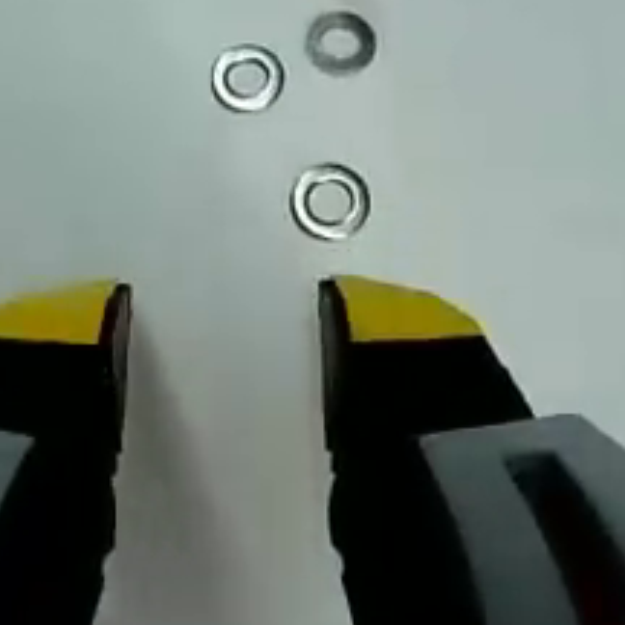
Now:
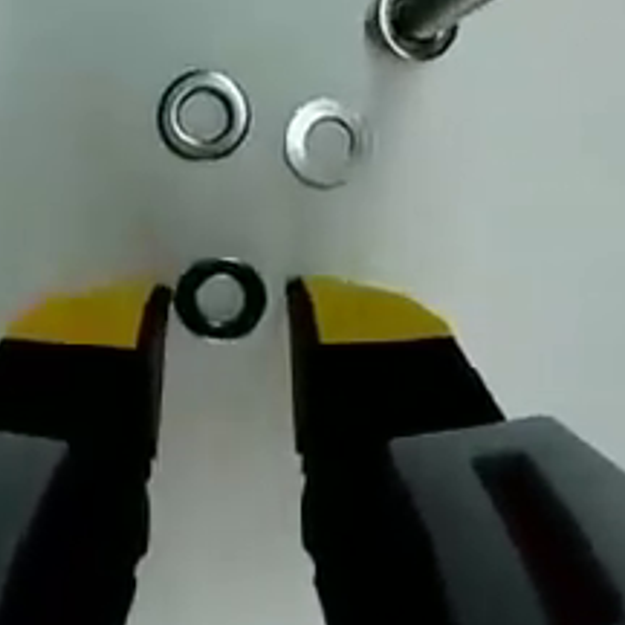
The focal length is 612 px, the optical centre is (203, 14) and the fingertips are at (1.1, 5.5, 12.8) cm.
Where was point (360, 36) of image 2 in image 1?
out of view
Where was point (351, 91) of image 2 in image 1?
[327, 5]
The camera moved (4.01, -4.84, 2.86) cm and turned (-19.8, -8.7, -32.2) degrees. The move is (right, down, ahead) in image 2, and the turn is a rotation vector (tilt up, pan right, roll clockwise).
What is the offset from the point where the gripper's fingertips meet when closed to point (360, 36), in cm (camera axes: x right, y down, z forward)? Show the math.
In image 1: out of view, so can't triangulate
Depth by eye ≈ 13.7 cm
Right of the camera = (x - centre x) * depth / focal length = (360 - 203) * 13.7 / 612 = 3.5 cm
Down from the camera = (y - centre y) * depth / focal length = (36 - 14) * 13.7 / 612 = 0.5 cm
From the fingertips = (right, down, depth) - fingertips = (3.5, 0.5, 13.7) - (1.1, 5.5, 12.8) = (2.4, -5.0, 0.9) cm
If I closed now, would that point be between the fingertips? no
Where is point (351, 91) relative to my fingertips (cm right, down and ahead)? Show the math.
In image 1: (327, 5)
Lens distortion: small
Without the rotation = (327, 5) rotated by (19.8, 8.7, 32.2) degrees = (477, -106)
Shift in y = -106 - 91 = -197 px
Pixels from centre = -106 - 14 = -120 px
Depth = (focal length * move down - pixels from centre * move ahead) / shift = (612 * (-4.84) - (-120) * 2.86) / (-197) = (-2962.08 - (-343.2)) / (-197) = -2618.88 / (-197) = 13.3 cm
Right of the camera = (x - centre x) * depth / focal length = (351 - 203) * 13.3 / 612 = 3.2 cm
Down from the camera = (y - centre y) * depth / focal length = (91 - 14) * 13.3 / 612 = 1.7 cm
From the fingertips = (right, down, depth) - fingertips = (3.2, 1.7, 13.3) - (1.1, 5.5, 12.8) = (2.1, -3.8, 0.5) cm
If I closed now, would that point be between the fingertips? no
